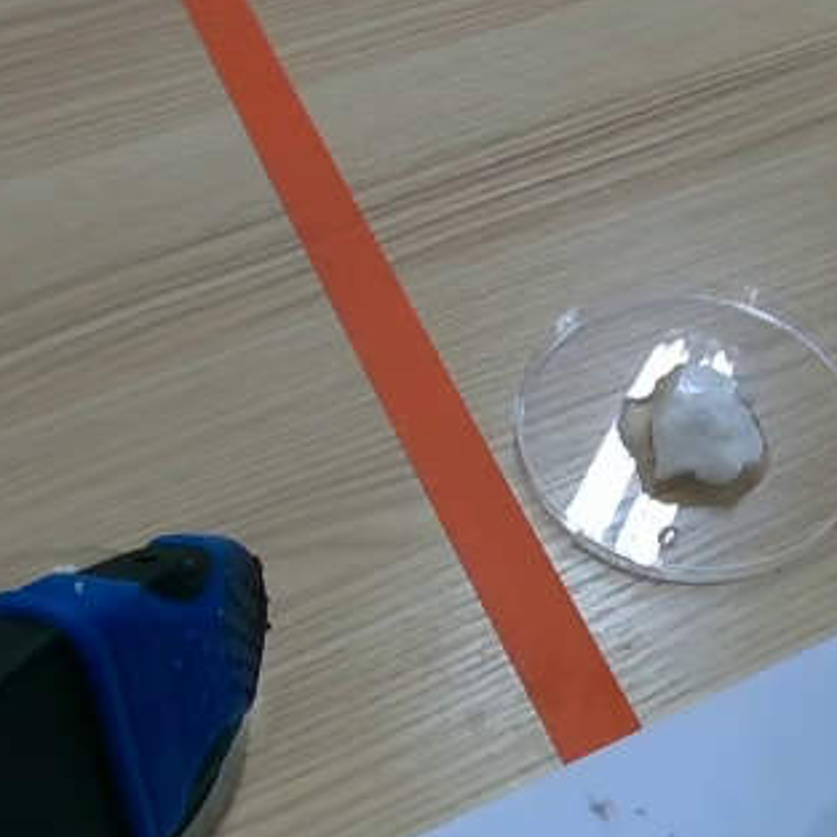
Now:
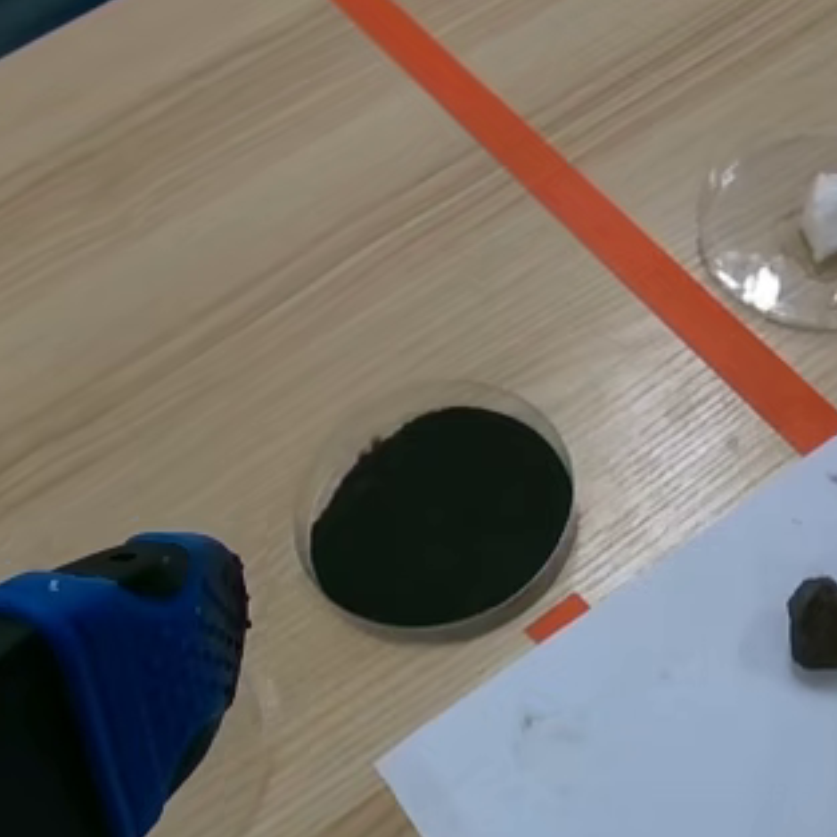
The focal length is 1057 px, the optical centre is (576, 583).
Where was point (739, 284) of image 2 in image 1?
[551, 485]
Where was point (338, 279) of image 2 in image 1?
[43, 356]
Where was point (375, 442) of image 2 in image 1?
hidden
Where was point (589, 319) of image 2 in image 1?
[345, 491]
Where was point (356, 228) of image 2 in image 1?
[92, 290]
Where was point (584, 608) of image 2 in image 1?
out of view
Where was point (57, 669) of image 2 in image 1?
on the gripper
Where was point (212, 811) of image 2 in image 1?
out of view
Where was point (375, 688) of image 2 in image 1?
out of view
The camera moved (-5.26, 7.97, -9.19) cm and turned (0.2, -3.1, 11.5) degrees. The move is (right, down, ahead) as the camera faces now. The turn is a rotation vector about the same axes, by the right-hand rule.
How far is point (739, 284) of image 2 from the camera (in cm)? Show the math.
Match in image 1: (551, 485)
Lens distortion: small
With the camera's turn undone = (551, 485) rotated by (-0.2, 3.1, -11.5) degrees = (589, 490)
Disparity in y = 490 − 284 = 206 px
Pixels from centre = 490 − 583 = -93 px
Depth = (focal length × move down − pixels from centre × move ahead) / disparity = (1057 × 7.97 − (-93) × (-9.19)) / 206 = (8424.29 − 854.67) / 206 = 7569.62 / 206 = 36.7 cm
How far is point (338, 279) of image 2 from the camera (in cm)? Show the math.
Match in image 1: (43, 356)
Lens distortion: small
With the camera's turn undone = (43, 356) rotated by (-0.2, 3.1, -11.5) degrees = (80, 468)
Disparity in x = 80 − 338 = -258 px
Pixels from centre = 80 − 576 = -496 px
Depth = (focal length × move right − pixels from centre × move ahead) / disparity = (1057 × (-5.26) − (-496) × (-9.19)) / (-258) = (-5559.82 − 4558.24) / (-258) = -10118.06 / (-258) = 39.2 cm
